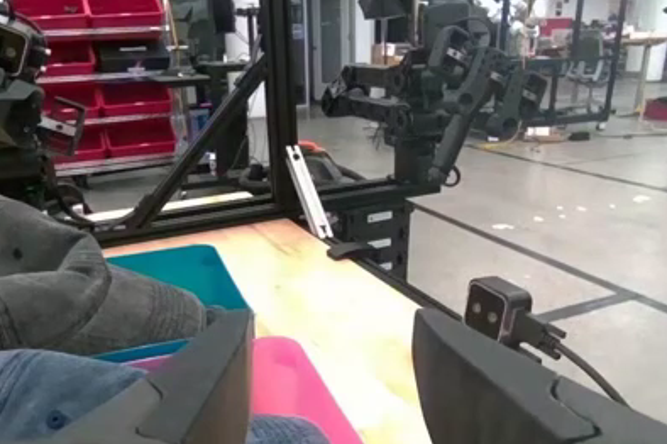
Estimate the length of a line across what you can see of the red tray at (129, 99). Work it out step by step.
Real span ≈ 45.5 cm
Edges: (102, 99), (171, 99)
Span in pixels = 171 - 102 = 69 px
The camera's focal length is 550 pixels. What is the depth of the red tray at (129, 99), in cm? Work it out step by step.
Distance from the camera = focal length × real span / span in pixels = 550 × 45.5 / 69 = 362.7 cm
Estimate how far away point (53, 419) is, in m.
0.270
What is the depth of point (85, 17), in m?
3.671
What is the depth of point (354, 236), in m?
0.888
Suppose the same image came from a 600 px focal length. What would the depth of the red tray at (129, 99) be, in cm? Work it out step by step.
Distance from the camera = focal length × real span / span in pixels = 600 × 45.5 / 69 = 395.7 cm
